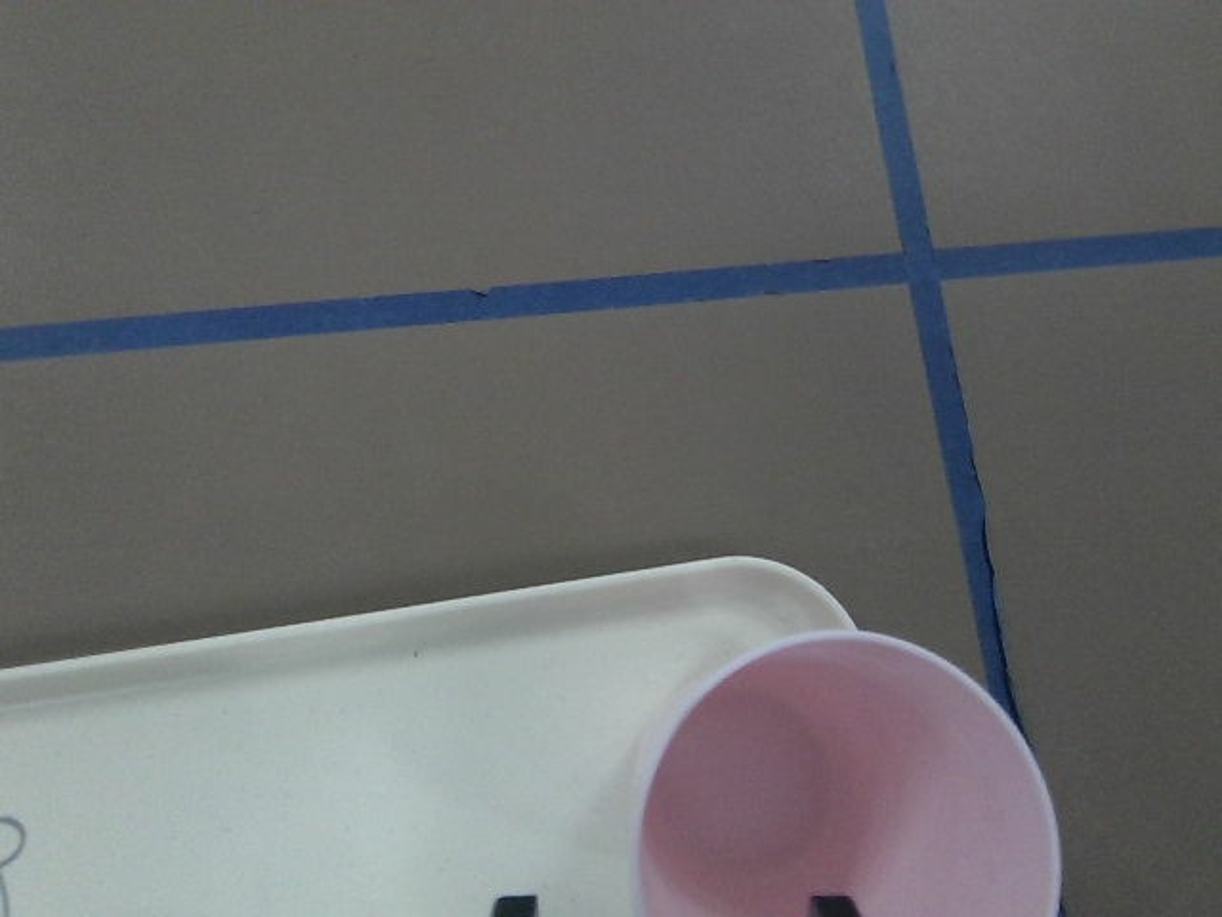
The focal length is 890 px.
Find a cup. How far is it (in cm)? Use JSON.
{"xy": [837, 768], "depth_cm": 23.6}
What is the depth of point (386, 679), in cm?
23.5
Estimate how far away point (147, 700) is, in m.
0.229
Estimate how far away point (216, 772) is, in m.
0.227
